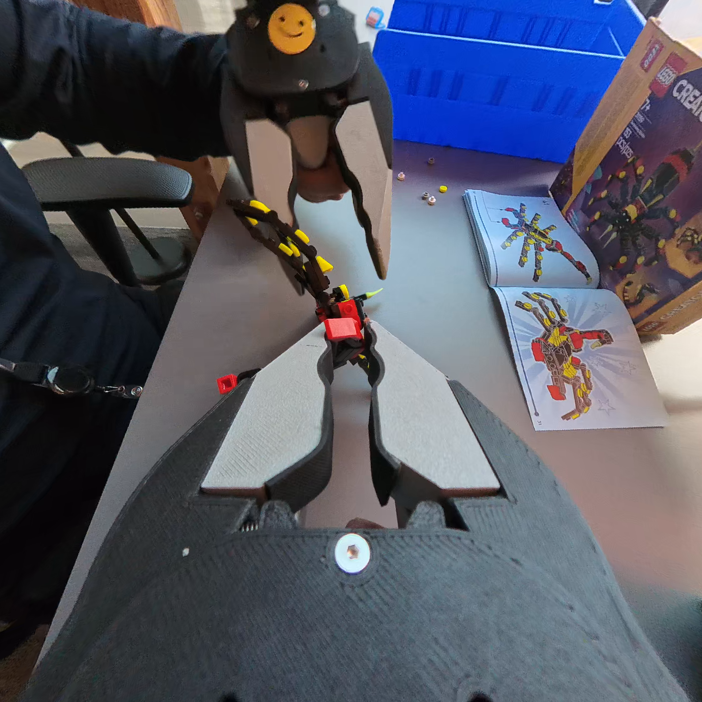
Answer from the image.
How far does the chair armrest at x=106, y=182 sit from the lego box at x=645, y=190? Answer in a sentence.
Answer:
The distance is about 0.590 m.
Of the open instruction booklet at x=569, y=342 and the chair armrest at x=106, y=182, which has the smaller depth? Answer in a sentence.
Answer:
Pretty sure it's the open instruction booklet.
At what distance from the camera does the grey table at x=437, y=304 appear? Answer in a sentence.
Answer:
It's roughly 0.265 m from the lens.
Estimate the camera's range to the blue bin at x=494, y=76. Answer in a sentence.
Answer:
It's about 0.306 m away.
which is deeper the spot at x=293, y=123 or the lego box at x=645, y=190
Tell me briefly.
Answer:
Probably the lego box at x=645, y=190.
